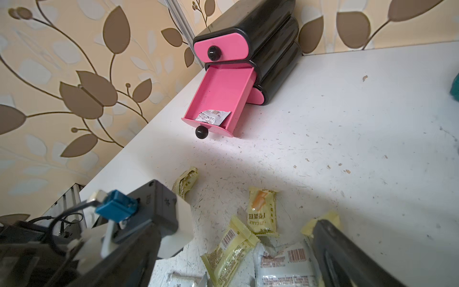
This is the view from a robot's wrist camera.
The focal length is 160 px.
the white packet seen at 287,269 left or right of hand = right
end effector tip to the yellow packet seen at 262,218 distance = 16 centimeters
TCP approach distance the white packet seen at 287,269 = 5 centimeters
